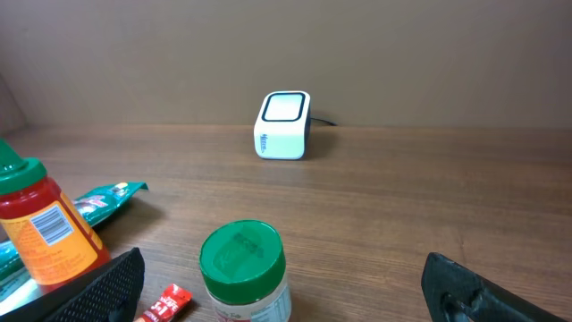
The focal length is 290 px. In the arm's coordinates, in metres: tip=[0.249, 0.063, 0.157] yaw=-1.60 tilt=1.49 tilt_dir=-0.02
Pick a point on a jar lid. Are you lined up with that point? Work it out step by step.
Jar lid: pixel (243, 259)
Going straight down, the gripper lands: below the picture
Offset right in the picture ≈ -0.038 m
Offset up in the picture ≈ 0.085 m
Picture right, in the arm's axes = (cos(yaw), sin(yaw)) = (cos(-1.60), sin(-1.60)) = (-0.029, -1.000)
Picture up, in the arm's axes = (-sin(yaw), cos(yaw)) = (1.000, -0.029)
Move = offset right · picture right + offset up · picture up = -0.038 · (-0.029, -1.000) + 0.085 · (1.000, -0.029) = (0.086, 0.036) m
New position = tip + move = (0.249, 0.063) + (0.086, 0.036) = (0.335, 0.099) m
Distance to move = √(0.086² + 0.036²) = 0.093 m
Lined up (within 0.02 m)? 0.093 ≥ 0.02, so no
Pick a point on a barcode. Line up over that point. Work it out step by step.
Barcode: pixel (50, 223)
Going straight down, the gripper lands: below the picture
Offset right in the picture ≈ -0.207 m
Offset up in the picture ≈ 0.119 m
Picture right, in the arm's axes = (cos(yaw), sin(yaw)) = (cos(-1.60), sin(-1.60)) = (-0.029, -1.000)
Picture up, in the arm's axes = (-sin(yaw), cos(yaw)) = (1.000, -0.029)
Move = offset right · picture right + offset up · picture up = -0.207 · (-0.029, -1.000) + 0.119 · (1.000, -0.029) = (0.125, 0.204) m
New position = tip + move = (0.249, 0.063) + (0.125, 0.204) = (0.374, 0.267) m
Distance to move = √(0.125² + 0.204²) = 0.239 m
Lined up before the move (within 0.02 m)? 0.239 ≥ 0.02, so no
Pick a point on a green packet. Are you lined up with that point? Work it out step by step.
Green packet: pixel (104, 199)
Going straight down, the gripper lands: below the picture
Offset right in the picture ≈ -0.254 m
Offset up in the picture ≈ 0.240 m
Picture right, in the arm's axes = (cos(yaw), sin(yaw)) = (cos(-1.60), sin(-1.60)) = (-0.029, -1.000)
Picture up, in the arm's axes = (-sin(yaw), cos(yaw)) = (1.000, -0.029)
Move = offset right · picture right + offset up · picture up = -0.254 · (-0.029, -1.000) + 0.240 · (1.000, -0.029) = (0.247, 0.247) m
New position = tip + move = (0.249, 0.063) + (0.247, 0.247) = (0.496, 0.310) m
Distance to move = √(0.247² + 0.247²) = 0.349 m
Lined up (within 0.02 m)? 0.349 ≥ 0.02, so no
